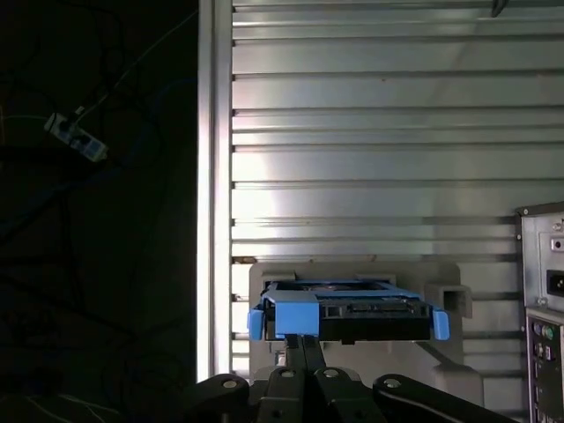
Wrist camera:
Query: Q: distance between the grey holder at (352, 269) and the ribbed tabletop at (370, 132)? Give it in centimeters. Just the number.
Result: 15
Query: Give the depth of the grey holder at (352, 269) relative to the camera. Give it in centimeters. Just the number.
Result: 37
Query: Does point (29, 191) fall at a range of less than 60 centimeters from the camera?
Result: No.
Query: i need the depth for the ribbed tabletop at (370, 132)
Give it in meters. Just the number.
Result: 0.38
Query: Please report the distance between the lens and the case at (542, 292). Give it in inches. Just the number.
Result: 13
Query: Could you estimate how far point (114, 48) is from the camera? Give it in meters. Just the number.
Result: 1.26
